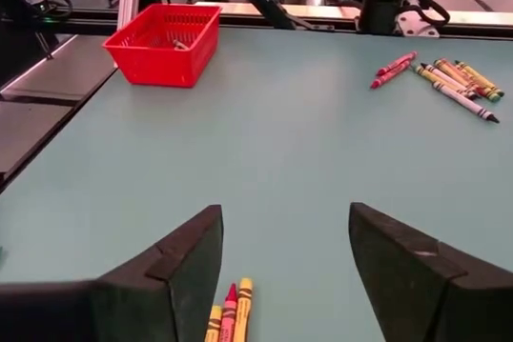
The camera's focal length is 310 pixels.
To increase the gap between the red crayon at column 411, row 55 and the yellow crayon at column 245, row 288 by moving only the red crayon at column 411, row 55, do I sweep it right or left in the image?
right
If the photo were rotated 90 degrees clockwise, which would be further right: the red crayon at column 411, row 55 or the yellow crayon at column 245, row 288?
the red crayon
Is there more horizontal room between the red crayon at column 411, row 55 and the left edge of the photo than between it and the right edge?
yes
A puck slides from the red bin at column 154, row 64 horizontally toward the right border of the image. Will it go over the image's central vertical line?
yes
